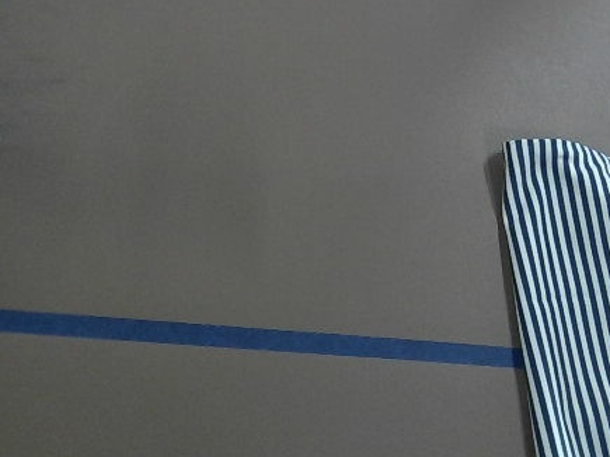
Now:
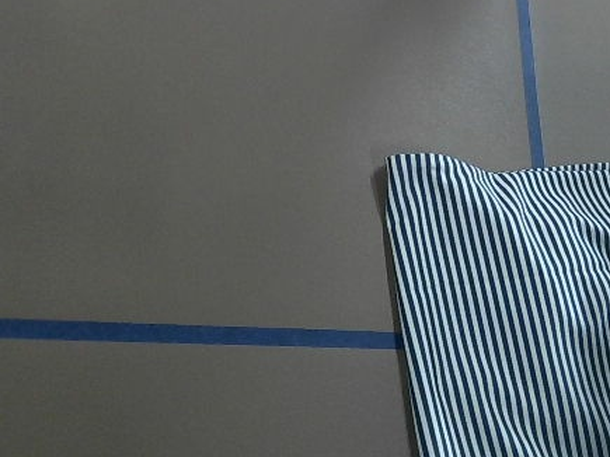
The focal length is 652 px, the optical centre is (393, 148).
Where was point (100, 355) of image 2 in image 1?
[181, 361]
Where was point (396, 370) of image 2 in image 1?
[514, 392]
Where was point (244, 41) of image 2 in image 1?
[341, 5]
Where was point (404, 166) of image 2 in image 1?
[526, 153]
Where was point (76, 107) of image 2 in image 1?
[157, 78]
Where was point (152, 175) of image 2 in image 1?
[239, 157]
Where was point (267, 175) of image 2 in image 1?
[367, 160]
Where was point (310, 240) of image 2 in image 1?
[416, 236]
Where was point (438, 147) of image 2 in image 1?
[561, 132]
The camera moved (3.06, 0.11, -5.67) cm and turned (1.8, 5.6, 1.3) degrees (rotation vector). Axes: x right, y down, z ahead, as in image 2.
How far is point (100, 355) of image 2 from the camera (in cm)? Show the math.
Same point in image 1: (181, 361)
Lens distortion: small
With the camera's turn undone = (181, 361) rotated by (-1.8, -5.6, -1.3) degrees = (111, 398)
Disparity in y = 398 − 355 = 43 px
Pixels from centre = 398 − 148 = 250 px
Depth = (focal length × move down − pixels from centre × move ahead) / disparity = (652 × 0.11 − 250 × (-5.67)) / 43 = (71.72 − (-1417.5)) / 43 = 1489.22 / 43 = 34.6 cm
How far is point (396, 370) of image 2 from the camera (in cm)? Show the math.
Same point in image 1: (514, 392)
Lens distortion: small
With the camera's turn undone = (514, 392) rotated by (-1.8, -5.6, -1.3) degrees = (456, 410)
Disparity in x = 456 − 396 = 60 px
Pixels from centre = 456 − 393 = 63 px
Depth = (focal length × move right − pixels from centre × move ahead) / disparity = (652 × 3.06 − 63 × (-5.67)) / 60 = (1995.12 − (-357.21)) / 60 = 2352.33 / 60 = 39.2 cm
